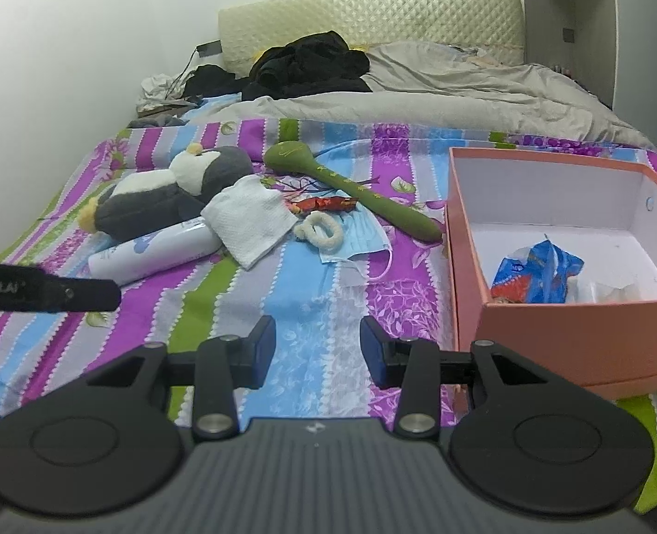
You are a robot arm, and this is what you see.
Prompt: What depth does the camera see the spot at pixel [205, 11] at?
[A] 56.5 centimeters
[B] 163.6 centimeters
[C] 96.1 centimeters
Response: B

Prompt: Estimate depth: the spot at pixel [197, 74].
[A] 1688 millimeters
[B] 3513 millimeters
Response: A

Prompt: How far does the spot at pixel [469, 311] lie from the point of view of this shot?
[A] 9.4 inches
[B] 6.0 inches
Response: A

